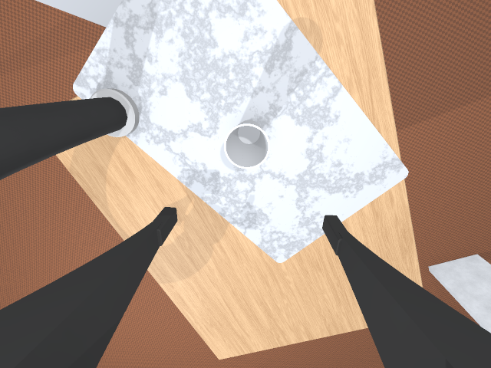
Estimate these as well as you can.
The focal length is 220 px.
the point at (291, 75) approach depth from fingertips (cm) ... 31.9
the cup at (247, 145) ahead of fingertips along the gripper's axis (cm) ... 31.4
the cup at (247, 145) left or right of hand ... left
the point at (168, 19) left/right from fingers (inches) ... left by 5.8
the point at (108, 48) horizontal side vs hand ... left
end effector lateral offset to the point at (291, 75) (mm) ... right by 69
